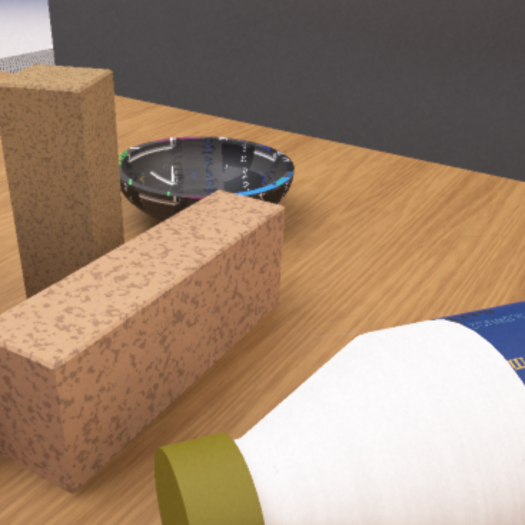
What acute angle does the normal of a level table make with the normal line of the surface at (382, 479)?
About 51 deg.
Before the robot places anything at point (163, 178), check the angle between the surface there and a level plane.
About 41 deg.
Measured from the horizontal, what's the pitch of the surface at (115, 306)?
About 0 deg.
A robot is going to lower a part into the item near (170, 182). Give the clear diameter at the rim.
About 8 centimetres.
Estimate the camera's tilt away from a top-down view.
About 62 deg.
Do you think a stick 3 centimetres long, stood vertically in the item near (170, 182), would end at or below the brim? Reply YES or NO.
NO.
